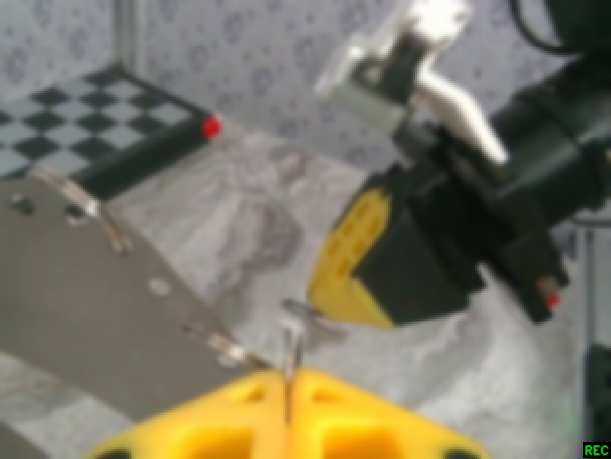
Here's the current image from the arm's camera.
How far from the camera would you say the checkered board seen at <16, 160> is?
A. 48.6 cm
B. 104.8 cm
A
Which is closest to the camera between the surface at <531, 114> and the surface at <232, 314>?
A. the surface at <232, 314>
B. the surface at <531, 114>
B
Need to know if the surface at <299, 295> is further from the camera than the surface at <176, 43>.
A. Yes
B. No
B
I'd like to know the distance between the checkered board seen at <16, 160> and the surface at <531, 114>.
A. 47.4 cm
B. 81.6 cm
A
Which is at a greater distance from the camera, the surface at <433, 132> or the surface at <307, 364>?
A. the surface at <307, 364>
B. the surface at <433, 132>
A
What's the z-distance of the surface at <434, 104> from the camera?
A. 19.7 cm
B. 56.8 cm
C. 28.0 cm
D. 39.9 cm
A
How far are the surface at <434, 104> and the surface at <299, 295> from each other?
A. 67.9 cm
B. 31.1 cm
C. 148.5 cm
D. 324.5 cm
B
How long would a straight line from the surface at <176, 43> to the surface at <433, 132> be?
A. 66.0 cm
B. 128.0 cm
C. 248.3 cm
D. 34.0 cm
A
